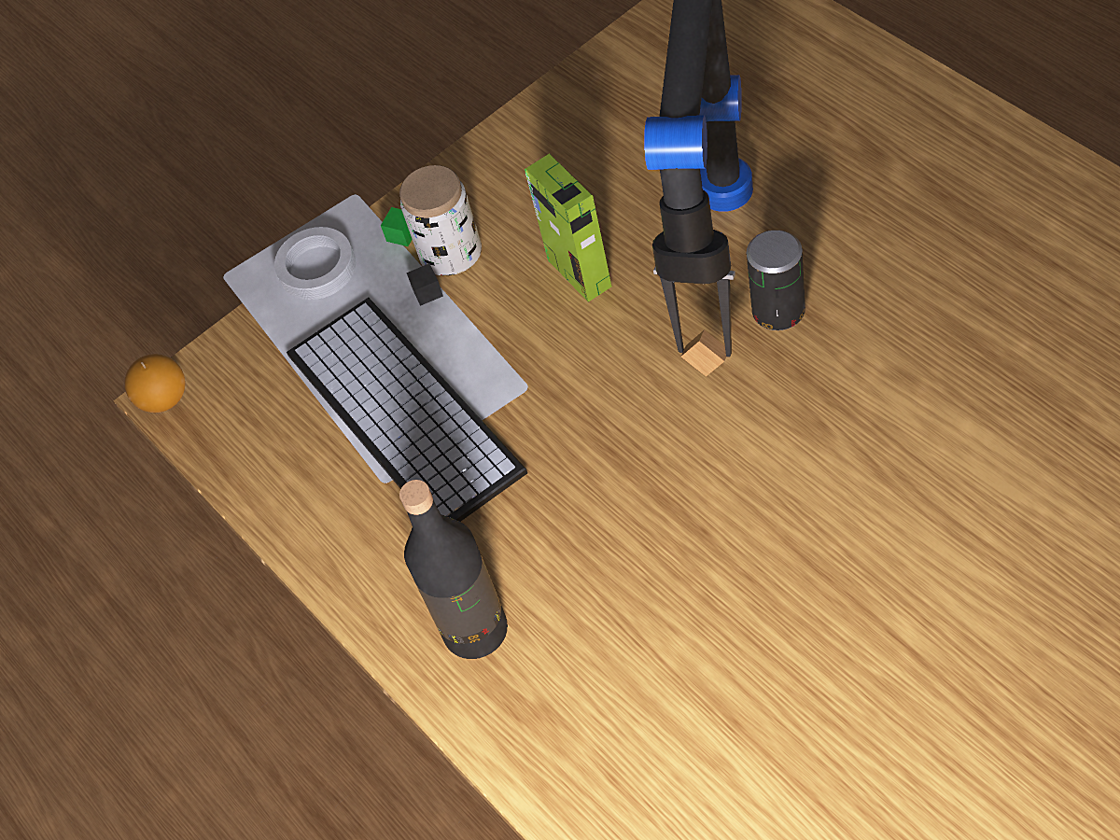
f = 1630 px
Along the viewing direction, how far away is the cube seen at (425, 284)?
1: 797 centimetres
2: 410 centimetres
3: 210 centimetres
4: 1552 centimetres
3
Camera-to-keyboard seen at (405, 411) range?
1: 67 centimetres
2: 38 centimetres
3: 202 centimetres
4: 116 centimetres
3
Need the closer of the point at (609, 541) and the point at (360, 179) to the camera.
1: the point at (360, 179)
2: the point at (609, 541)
2
